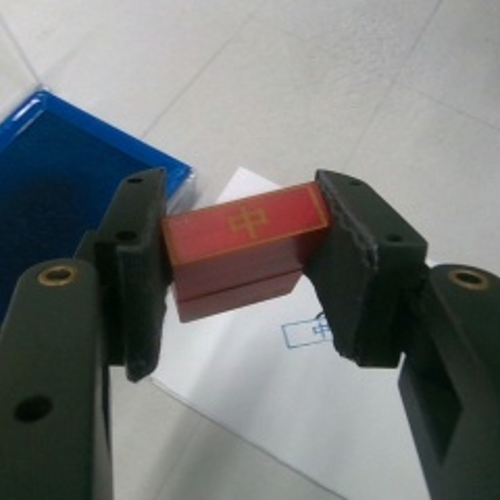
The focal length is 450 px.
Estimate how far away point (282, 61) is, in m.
0.254
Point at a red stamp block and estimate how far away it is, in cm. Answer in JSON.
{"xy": [242, 248], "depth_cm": 9.4}
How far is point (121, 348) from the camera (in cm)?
8.5
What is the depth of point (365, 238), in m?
0.081
